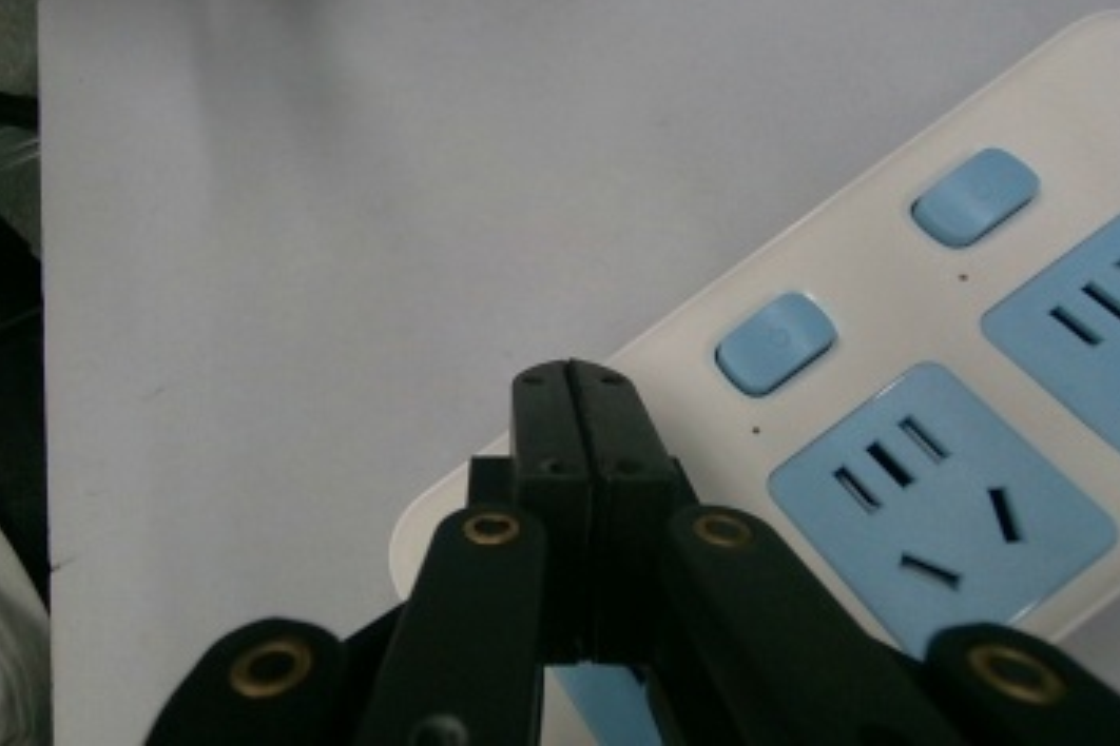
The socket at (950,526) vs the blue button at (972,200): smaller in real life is the blue button.
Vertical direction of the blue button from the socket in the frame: up
